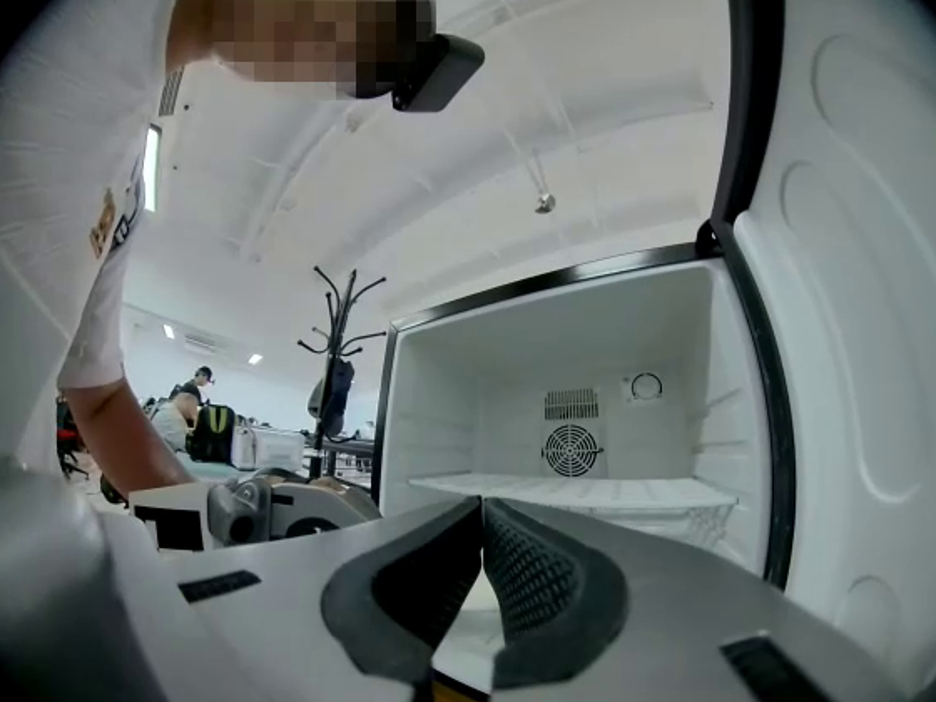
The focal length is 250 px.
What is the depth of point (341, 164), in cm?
217.7
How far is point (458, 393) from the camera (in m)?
0.441
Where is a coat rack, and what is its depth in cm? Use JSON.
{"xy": [335, 350], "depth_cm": 94.0}
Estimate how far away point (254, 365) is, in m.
4.021
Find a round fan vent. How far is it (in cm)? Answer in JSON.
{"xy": [572, 450], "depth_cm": 37.9}
